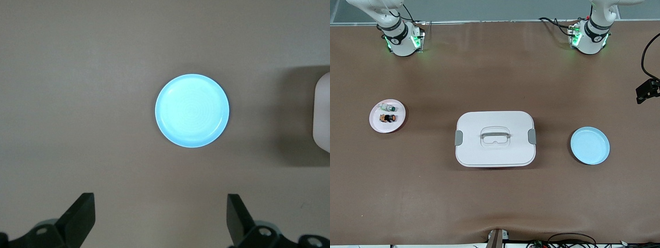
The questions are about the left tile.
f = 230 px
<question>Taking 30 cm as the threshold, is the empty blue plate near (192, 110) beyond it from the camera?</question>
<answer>yes</answer>
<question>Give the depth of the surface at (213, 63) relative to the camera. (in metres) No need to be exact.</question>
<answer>roughly 0.56 m</answer>
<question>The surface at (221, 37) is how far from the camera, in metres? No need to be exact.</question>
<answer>roughly 0.55 m</answer>
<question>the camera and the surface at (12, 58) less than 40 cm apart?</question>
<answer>no</answer>
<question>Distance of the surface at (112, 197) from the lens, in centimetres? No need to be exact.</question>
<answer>roughly 64 cm</answer>
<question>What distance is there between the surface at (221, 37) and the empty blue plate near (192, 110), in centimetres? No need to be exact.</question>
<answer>roughly 20 cm</answer>
